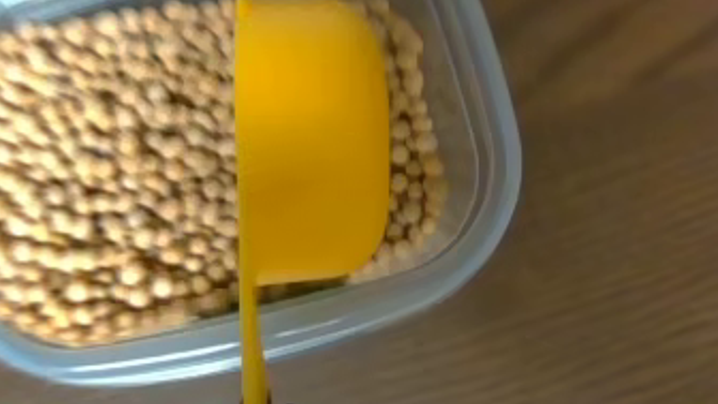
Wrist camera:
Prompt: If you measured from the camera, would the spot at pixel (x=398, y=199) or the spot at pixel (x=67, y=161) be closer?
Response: spot at pixel (x=67, y=161)

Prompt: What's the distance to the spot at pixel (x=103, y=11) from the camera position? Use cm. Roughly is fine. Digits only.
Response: 20

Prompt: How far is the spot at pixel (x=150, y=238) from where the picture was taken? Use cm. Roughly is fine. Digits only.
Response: 19

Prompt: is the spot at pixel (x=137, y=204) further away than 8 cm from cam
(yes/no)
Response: Yes.

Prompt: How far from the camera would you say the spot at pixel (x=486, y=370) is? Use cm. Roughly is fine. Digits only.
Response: 25

